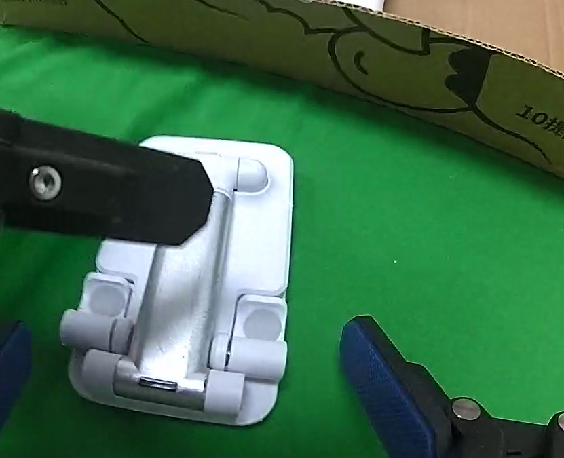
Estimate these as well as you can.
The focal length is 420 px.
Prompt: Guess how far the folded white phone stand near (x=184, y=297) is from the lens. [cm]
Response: 12.2 centimetres

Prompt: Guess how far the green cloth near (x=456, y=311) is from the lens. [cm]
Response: 14.2 centimetres

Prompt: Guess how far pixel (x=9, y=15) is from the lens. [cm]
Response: 21.0 centimetres

